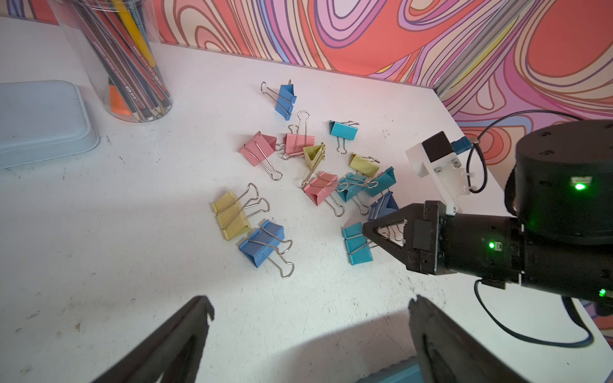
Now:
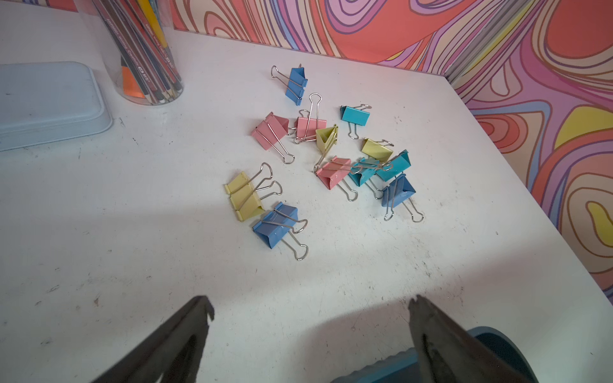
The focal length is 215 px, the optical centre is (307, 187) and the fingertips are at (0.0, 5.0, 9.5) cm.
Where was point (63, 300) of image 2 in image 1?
[43, 326]
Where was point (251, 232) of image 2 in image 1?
[237, 250]
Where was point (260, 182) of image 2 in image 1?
[247, 202]
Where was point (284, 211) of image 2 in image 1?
[271, 230]
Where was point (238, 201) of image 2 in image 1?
[225, 220]
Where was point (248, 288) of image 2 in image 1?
[233, 308]
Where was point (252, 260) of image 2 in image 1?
[237, 279]
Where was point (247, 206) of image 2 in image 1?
[234, 225]
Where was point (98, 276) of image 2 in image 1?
[81, 300]
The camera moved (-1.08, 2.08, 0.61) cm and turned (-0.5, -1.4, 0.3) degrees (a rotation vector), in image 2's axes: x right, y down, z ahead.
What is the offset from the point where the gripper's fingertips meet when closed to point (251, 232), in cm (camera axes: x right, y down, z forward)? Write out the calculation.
Same point in image 1: (237, 250)
Lens distortion: small
With the camera's turn undone = (237, 250) rotated by (0.5, 1.4, -0.3) degrees = (243, 248)
Shift in y = 248 - 232 = 16 px
Pixels from centre = 248 - 187 = 61 px
Depth = (focal length · move down - pixels from centre · move ahead) / shift = (215 · 2.08 - 61 · 0.61) / 16 = (447.2 - 37.21) / 16 = 409.99 / 16 = 25.6 cm
Right of the camera ≈ -6.7 cm
Down from the camera ≈ 5.0 cm
Offset = (right, down, depth) - fingertips = (-6.7, 5.0, 25.6) - (0.0, 5.0, 9.5) = (-6.7, 0.0, 16.1) cm
Between the fingers? no
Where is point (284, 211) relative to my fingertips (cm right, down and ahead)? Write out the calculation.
Same point in image 1: (271, 230)
Lens distortion: small, but non-square pixels can throw off triangulation
Depth by eye ≈ 27.4 cm
Right of the camera ≈ -2.8 cm
Down from the camera ≈ 2.9 cm
Offset = (right, down, depth) - fingertips = (-2.8, 2.9, 27.4) - (0.0, 5.0, 9.5) = (-2.8, -2.1, 17.9) cm
Between the fingers? no
